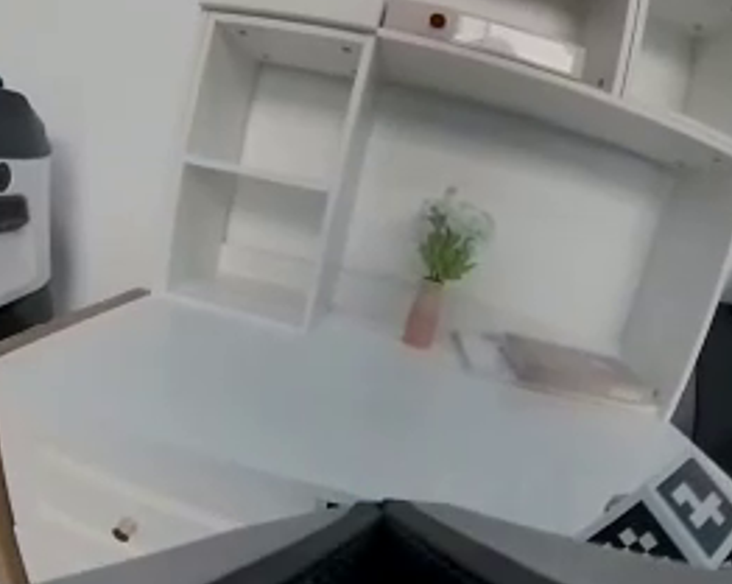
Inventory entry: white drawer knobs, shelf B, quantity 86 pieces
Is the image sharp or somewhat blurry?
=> Somewhat blurry
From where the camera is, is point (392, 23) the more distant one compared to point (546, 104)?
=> No.
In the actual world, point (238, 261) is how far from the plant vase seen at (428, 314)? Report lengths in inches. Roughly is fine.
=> 18
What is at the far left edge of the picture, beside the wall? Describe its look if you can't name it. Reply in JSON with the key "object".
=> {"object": "white and black appliance-like object"}
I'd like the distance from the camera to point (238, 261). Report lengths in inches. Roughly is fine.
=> 38
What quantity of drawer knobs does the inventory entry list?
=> The entry lists 86 pieces.
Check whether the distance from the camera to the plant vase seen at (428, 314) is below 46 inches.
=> Yes.
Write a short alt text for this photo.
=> A tilted view of a white desk with open shelves and a pink vase of pale flowers.
